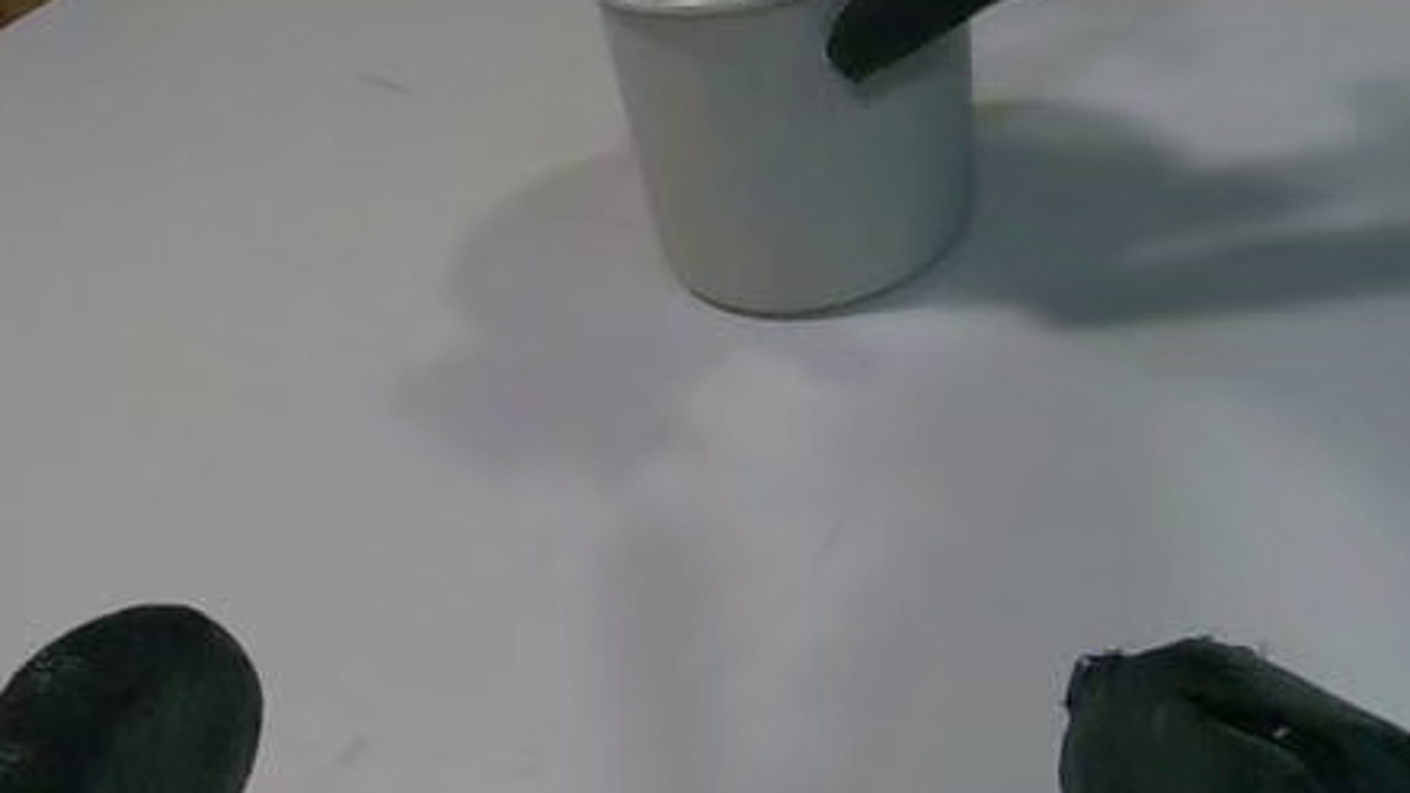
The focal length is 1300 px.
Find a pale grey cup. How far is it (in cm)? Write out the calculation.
Position in the image: (804, 187)
Endpoints: (622, 93), (970, 72)
Apparent size = sqrt((970 - 622)^2 + (93 - 72)^2) = 349 px
Actual size: about 7.3 cm
Distance from the camera = focal length * actual size / apparent size = 1300 * 7.3 / 349 = 27.2 cm
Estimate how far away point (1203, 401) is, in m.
0.250
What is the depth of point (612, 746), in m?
0.234
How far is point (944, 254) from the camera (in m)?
0.300
